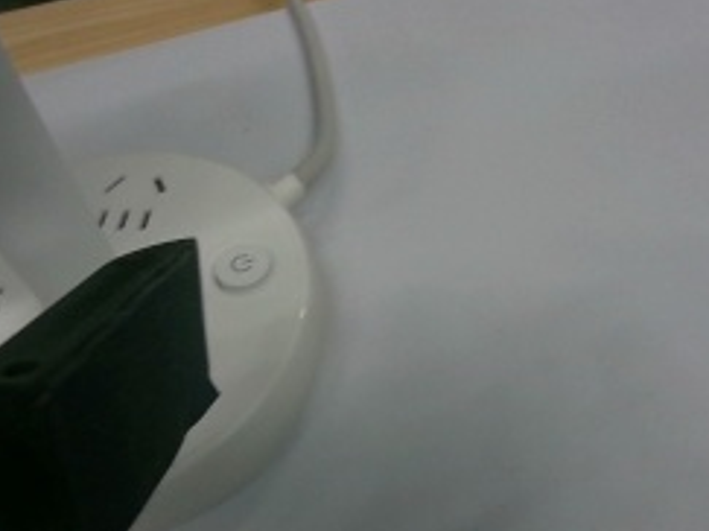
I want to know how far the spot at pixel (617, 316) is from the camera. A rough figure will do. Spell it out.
twenty centimetres
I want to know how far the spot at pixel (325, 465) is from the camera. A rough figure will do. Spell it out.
seventeen centimetres
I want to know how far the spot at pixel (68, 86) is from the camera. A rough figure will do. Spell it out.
twenty-eight centimetres
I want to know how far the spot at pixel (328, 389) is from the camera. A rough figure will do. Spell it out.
nineteen centimetres
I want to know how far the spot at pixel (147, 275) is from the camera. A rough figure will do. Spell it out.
nine centimetres
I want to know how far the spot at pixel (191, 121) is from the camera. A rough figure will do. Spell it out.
twenty-six centimetres
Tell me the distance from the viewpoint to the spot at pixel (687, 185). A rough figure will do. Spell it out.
twenty-three centimetres
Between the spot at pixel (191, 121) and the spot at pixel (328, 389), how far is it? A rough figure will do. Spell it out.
thirteen centimetres
